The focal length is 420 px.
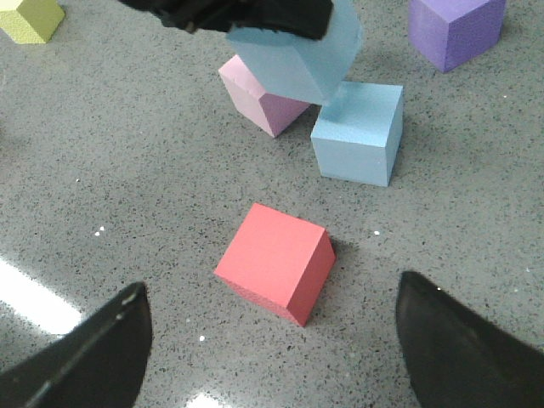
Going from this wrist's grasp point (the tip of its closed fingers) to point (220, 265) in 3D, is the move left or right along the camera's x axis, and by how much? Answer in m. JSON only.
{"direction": "left", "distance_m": 0.038}

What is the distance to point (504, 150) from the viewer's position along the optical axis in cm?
35.2

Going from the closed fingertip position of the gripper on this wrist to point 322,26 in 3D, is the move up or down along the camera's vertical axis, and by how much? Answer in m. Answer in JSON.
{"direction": "up", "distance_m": 0.131}

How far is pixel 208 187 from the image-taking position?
0.413m

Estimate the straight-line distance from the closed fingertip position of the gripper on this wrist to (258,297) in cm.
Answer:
17.9

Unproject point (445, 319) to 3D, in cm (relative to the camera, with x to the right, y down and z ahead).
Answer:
(3.6, 2.6, 8.7)

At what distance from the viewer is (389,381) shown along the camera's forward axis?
0.291 metres

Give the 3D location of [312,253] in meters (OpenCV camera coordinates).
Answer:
(0.030, 0.041, 0.287)

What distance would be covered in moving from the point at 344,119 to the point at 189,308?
0.667ft

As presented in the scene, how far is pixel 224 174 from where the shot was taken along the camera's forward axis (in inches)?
16.37

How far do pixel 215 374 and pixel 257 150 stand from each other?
20.8 cm

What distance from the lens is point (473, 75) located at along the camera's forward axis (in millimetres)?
397

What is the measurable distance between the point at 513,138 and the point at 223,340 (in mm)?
294

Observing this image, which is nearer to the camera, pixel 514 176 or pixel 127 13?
pixel 514 176

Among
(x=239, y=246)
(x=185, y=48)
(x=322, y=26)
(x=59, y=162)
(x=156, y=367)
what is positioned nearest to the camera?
(x=322, y=26)

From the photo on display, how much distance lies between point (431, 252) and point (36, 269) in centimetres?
36.9

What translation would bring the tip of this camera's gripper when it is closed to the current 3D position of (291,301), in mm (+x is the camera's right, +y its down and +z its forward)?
(12, 40, 164)

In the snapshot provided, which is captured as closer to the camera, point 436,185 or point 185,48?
point 436,185

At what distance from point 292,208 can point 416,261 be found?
0.113m

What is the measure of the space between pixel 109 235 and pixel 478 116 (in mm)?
363

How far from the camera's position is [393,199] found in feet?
1.167

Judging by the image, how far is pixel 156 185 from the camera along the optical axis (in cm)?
43.1

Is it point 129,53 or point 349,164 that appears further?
point 129,53

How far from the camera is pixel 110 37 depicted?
1.904 feet

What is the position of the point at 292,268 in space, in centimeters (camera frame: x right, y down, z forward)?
(1.6, 5.1, 28.6)

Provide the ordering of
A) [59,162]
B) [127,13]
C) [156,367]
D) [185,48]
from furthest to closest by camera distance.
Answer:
[127,13] > [185,48] > [59,162] > [156,367]

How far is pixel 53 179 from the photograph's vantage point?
47.4 cm
